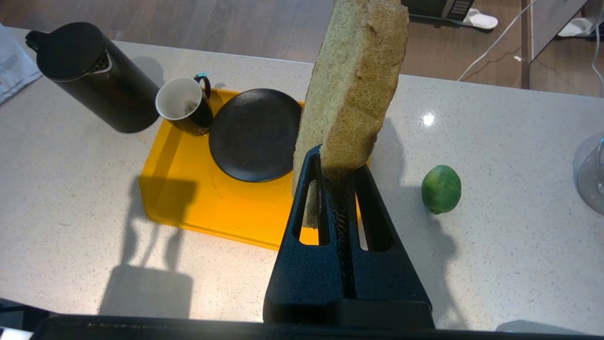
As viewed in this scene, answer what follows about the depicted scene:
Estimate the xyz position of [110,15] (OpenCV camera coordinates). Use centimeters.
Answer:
(-119.2, -96.1, 186.3)

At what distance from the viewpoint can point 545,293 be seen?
0.495 m

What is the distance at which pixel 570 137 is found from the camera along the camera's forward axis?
1.890ft

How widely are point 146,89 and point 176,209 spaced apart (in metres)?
0.255

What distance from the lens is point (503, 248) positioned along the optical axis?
0.523m

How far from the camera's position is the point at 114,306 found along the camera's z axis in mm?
546

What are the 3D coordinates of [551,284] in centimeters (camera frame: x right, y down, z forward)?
(41.5, 18.9, 49.9)

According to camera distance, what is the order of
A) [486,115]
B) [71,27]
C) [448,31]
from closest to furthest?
[71,27] < [486,115] < [448,31]

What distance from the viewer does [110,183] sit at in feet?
2.062

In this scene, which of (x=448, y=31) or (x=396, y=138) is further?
(x=448, y=31)

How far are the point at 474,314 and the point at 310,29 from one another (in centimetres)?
166.6

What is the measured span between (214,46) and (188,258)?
1478 millimetres

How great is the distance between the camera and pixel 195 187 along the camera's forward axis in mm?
606

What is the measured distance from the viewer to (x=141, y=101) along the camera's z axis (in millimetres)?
612

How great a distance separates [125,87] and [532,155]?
0.779m

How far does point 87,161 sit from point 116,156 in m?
0.066

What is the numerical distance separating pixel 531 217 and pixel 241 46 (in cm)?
161.2

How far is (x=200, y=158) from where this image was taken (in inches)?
24.66

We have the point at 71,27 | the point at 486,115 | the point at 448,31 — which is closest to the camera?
the point at 71,27

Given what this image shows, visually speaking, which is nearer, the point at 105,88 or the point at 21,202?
the point at 105,88

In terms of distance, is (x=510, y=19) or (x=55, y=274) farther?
(x=510, y=19)

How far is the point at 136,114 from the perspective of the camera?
2.041ft

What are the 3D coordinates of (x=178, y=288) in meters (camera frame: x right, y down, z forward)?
(-0.226, 0.214, 0.547)
